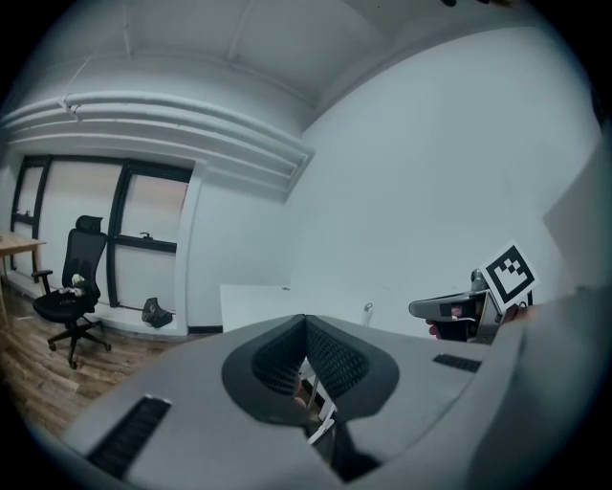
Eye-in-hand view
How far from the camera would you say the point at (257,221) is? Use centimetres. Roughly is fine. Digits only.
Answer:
158
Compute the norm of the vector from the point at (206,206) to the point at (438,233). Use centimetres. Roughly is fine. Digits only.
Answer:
176
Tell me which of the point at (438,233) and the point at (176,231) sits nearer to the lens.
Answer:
point at (438,233)
